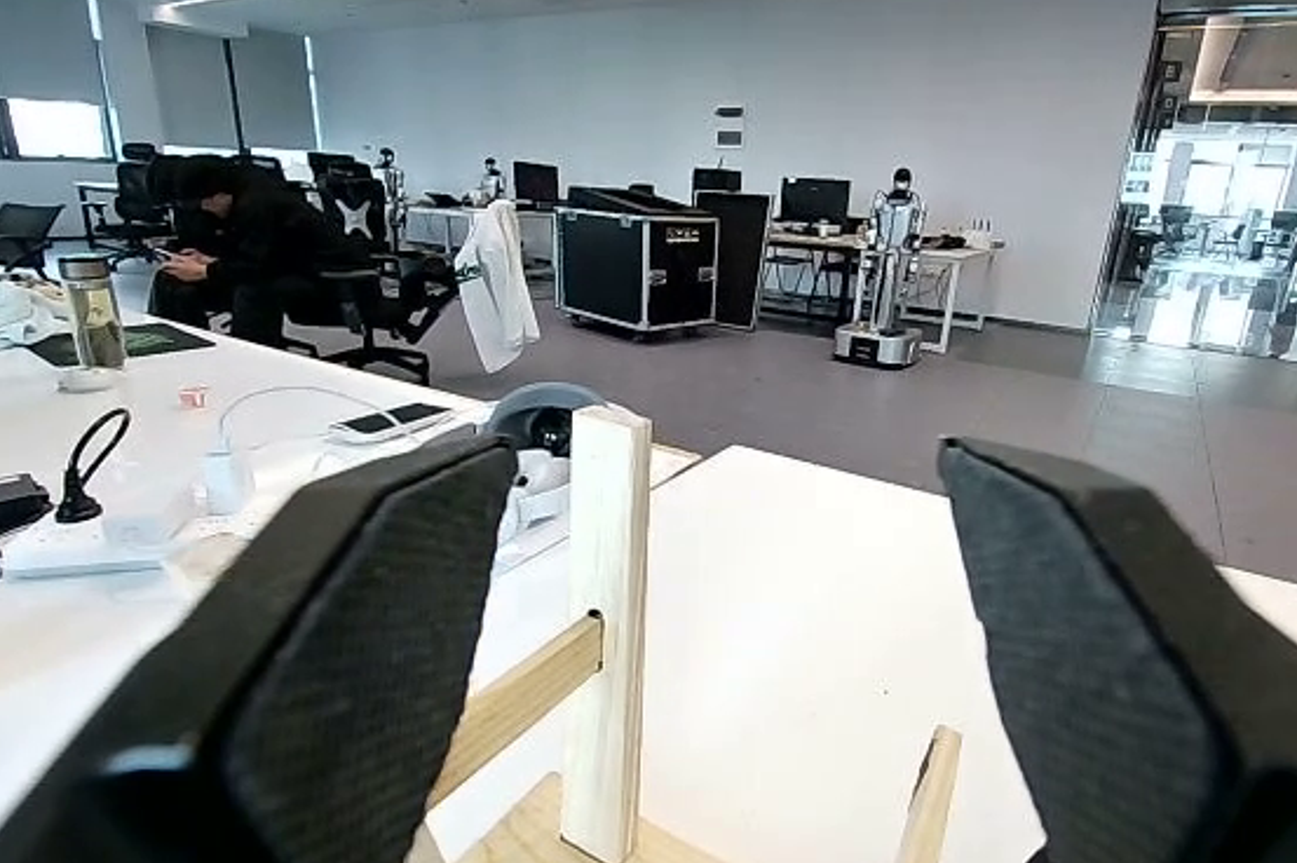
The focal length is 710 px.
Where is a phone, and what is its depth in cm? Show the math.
Position in the image: (371, 427)
Edges: (332, 438), (445, 410)
Apparent span = √((445 − 332)² + (438 − 410)²) = 116 px
Physical span ≈ 14.9 cm
Distance = focal length × physical span ÷ apparent span = 710 × 14.9 ÷ 116 = 91.2 cm
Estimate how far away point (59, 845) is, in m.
0.041
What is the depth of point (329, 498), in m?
0.068
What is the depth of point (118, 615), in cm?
54.5
